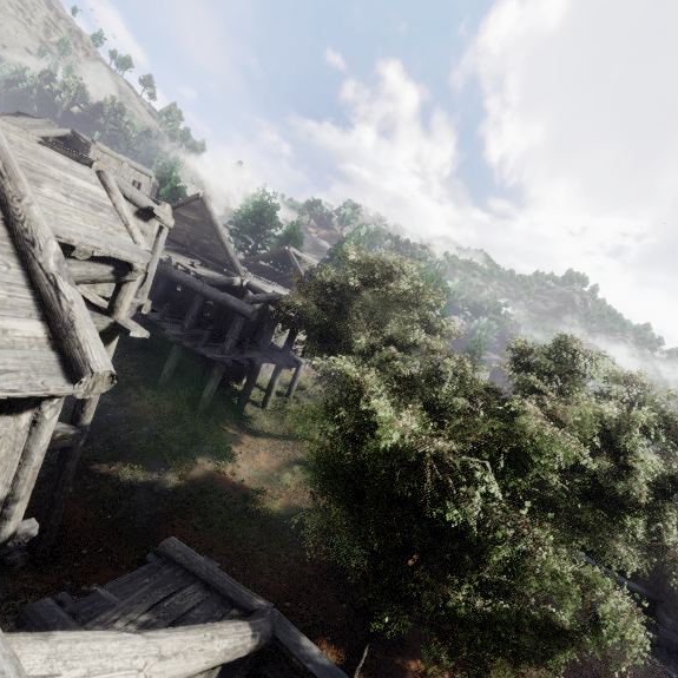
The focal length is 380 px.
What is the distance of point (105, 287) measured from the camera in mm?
10571

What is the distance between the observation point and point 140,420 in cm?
1435

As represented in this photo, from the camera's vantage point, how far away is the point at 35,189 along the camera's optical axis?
6971mm

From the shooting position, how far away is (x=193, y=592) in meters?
6.40

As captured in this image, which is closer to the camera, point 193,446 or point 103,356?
point 103,356

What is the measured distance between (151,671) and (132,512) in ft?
30.8

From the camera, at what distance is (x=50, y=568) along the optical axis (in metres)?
9.19

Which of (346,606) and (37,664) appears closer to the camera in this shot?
(37,664)

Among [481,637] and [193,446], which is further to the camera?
[193,446]

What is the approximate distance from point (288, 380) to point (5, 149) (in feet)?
62.7

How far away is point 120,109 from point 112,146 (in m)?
6.74

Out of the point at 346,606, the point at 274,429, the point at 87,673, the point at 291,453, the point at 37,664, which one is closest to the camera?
the point at 37,664

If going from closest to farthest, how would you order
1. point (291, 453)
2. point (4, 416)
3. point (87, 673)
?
point (87, 673), point (4, 416), point (291, 453)

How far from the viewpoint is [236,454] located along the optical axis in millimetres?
14522

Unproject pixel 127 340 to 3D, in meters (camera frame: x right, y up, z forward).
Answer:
(-11.35, -0.08, 20.54)

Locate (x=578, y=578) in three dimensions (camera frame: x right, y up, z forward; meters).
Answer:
(3.68, -3.68, 5.73)

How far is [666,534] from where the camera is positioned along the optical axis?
10.5 meters

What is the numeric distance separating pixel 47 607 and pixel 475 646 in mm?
6130

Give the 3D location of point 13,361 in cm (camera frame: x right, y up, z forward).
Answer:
(-386, -27, 456)

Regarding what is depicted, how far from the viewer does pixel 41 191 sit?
23.1 ft

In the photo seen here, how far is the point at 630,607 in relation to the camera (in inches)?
215

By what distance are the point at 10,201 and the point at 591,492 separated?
13434 millimetres

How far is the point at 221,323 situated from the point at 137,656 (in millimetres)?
16507
